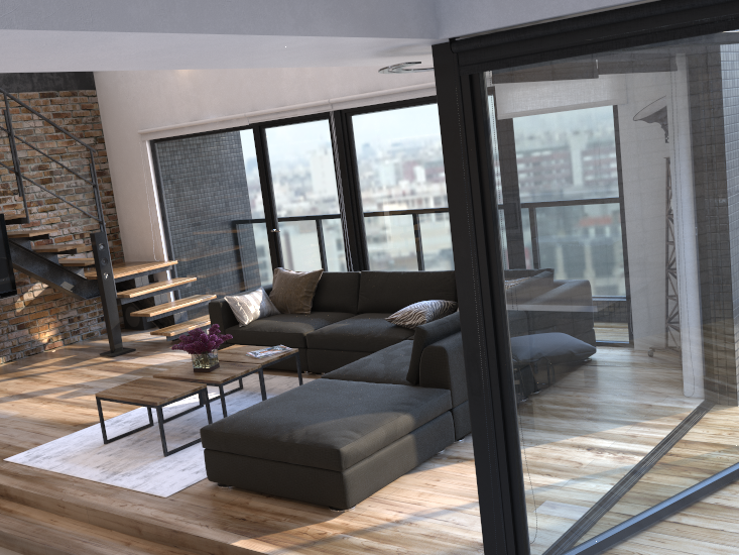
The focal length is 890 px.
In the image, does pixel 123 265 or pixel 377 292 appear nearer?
pixel 377 292

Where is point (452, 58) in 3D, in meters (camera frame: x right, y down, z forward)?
(0.28, -0.74, 3.04)

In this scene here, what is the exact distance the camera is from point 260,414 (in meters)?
4.82

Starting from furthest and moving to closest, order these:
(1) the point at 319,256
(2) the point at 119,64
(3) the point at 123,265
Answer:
1. (3) the point at 123,265
2. (1) the point at 319,256
3. (2) the point at 119,64

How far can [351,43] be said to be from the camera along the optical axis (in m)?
2.73

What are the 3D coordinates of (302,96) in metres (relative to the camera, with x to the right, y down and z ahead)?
(-0.60, -1.63, 8.10)

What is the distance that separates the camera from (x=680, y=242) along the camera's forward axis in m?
2.73

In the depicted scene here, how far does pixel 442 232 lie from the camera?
24.9 ft

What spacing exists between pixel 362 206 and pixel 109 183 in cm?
346

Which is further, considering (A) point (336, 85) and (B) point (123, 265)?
(B) point (123, 265)

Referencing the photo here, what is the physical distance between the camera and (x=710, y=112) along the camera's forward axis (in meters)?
2.61

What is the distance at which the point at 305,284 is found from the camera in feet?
25.2

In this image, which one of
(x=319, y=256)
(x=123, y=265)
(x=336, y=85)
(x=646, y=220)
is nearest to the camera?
(x=646, y=220)

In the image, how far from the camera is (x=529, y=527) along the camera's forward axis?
10.7 ft

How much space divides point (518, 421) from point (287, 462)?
164 centimetres

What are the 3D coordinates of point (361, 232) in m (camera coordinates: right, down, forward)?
(-0.07, -0.40, 8.08)

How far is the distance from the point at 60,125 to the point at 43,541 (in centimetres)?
589

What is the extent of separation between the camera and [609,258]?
2880 mm

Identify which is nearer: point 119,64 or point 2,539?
point 119,64

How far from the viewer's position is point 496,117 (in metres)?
3.03

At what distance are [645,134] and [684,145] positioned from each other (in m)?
0.12

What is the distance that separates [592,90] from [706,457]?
1.21m

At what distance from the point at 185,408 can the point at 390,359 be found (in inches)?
69.2
